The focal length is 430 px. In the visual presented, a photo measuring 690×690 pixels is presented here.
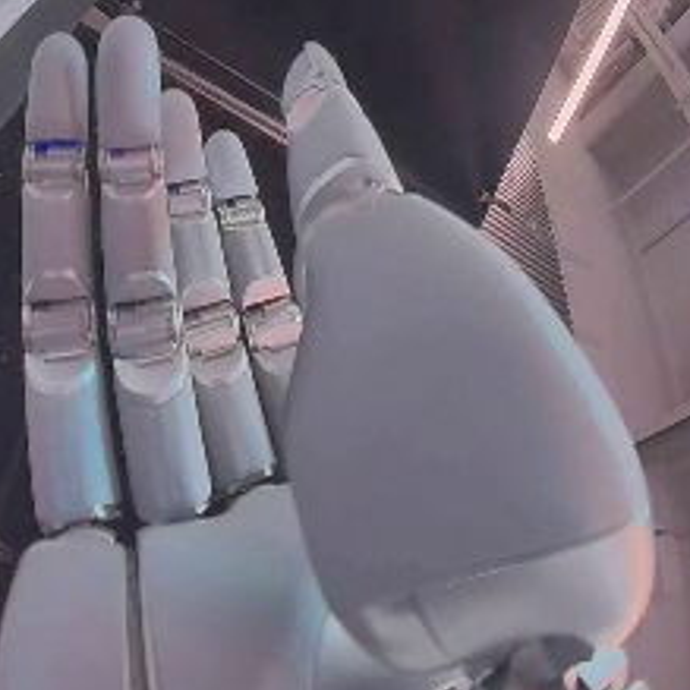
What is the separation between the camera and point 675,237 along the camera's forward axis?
7.532ft

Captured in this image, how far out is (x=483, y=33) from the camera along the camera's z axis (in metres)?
1.072

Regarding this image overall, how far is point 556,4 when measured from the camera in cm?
105.2

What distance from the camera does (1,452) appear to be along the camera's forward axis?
611 millimetres

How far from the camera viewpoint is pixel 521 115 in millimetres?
1269
